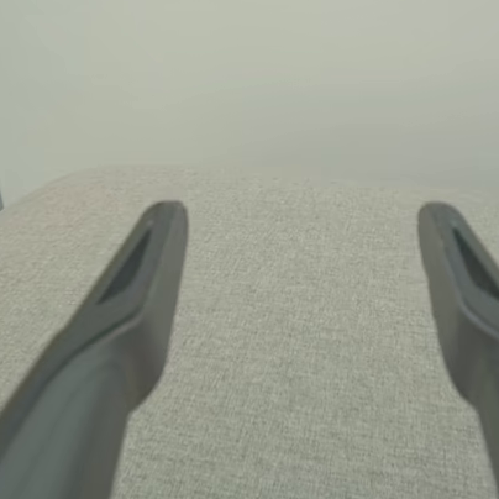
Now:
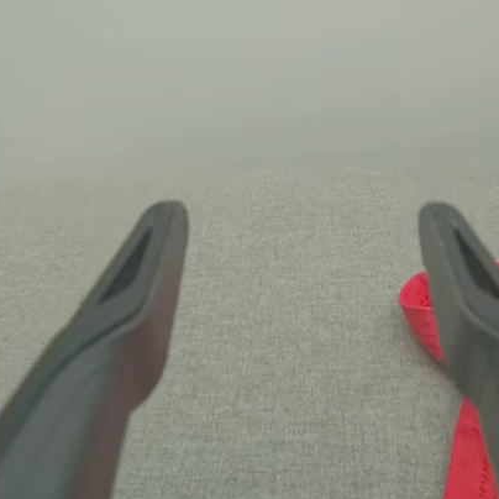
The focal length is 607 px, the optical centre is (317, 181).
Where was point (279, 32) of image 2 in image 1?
[383, 43]
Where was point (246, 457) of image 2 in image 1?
[343, 482]
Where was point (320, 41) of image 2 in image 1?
[423, 56]
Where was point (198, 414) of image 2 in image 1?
[294, 427]
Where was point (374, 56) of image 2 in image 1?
[477, 77]
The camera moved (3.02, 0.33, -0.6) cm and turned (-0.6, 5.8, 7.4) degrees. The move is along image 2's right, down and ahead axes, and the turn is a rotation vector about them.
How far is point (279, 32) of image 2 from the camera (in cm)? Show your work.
In image 1: (383, 43)
Lens distortion: small
With the camera's turn undone = (383, 43) rotated by (0.6, -5.8, -7.4) degrees = (303, 34)
Disparity in x = 303 − 279 = 24 px
Pixels from centre = 303 − 317 = -14 px
Depth = (focal length × move right − pixels from centre × move ahead) / disparity = (607 × 3.02 − (-14) × (-0.6)) / 24 = (1833.14 − 8.4) / 24 = 1824.74 / 24 = 76.0 cm
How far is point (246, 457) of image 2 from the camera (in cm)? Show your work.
In image 1: (343, 482)
Lens distortion: small
With the camera's turn undone = (343, 482) rotated by (0.6, -5.8, -7.4) degrees = (320, 472)
Disparity in x = 320 − 246 = 74 px
Pixels from centre = 320 − 317 = 3 px
Depth = (focal length × move right − pixels from centre × move ahead) / disparity = (607 × 3.02 − 3 × (-0.6)) / 74 = (1833.14 − (-1.8)) / 74 = 1834.94 / 74 = 24.8 cm
